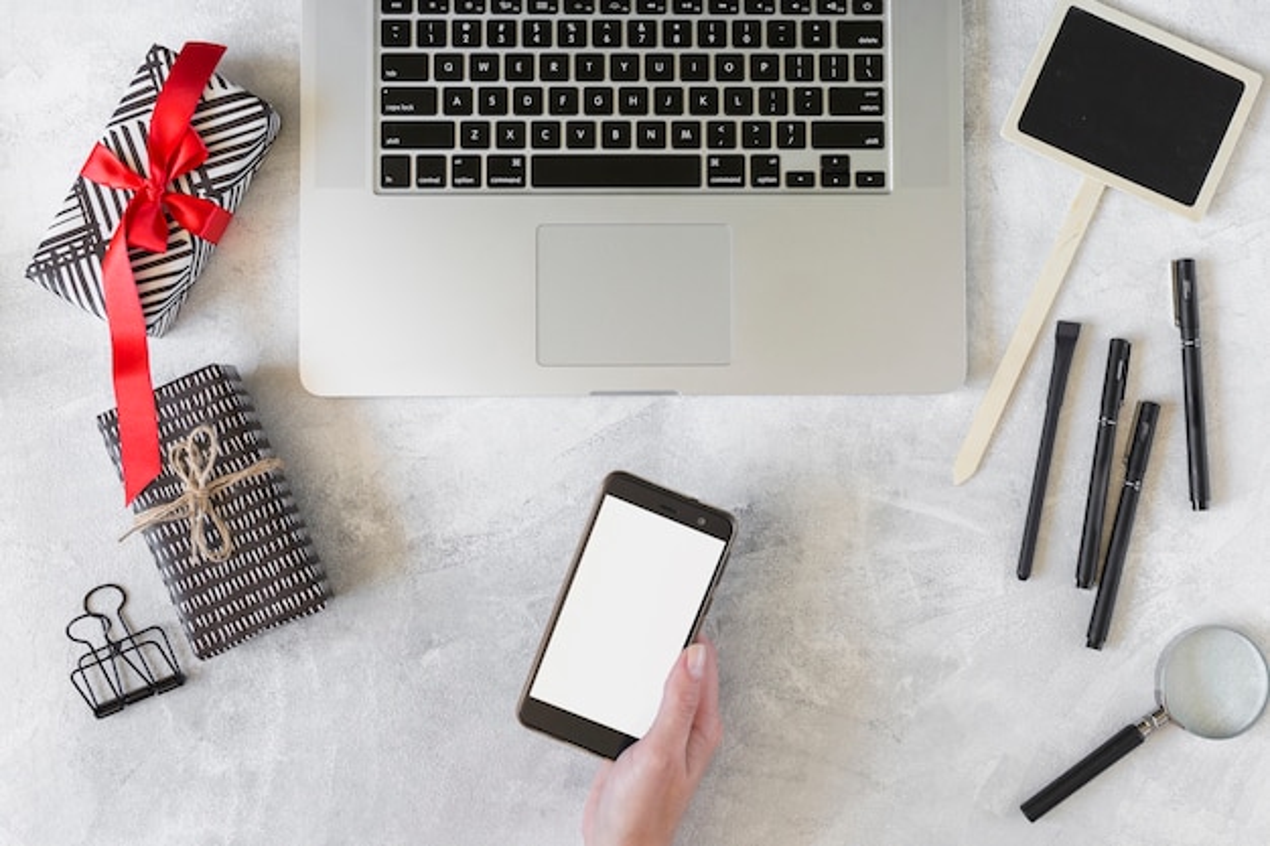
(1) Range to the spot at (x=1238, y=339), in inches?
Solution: 37.4 in
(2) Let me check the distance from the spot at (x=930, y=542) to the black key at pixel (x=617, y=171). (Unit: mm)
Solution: 269 mm
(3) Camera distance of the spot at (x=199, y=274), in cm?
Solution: 94.0 cm
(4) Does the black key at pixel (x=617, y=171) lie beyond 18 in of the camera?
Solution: Yes
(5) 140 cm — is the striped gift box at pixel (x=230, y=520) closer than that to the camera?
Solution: Yes
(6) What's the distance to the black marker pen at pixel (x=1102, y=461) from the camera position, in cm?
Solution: 93.4 cm
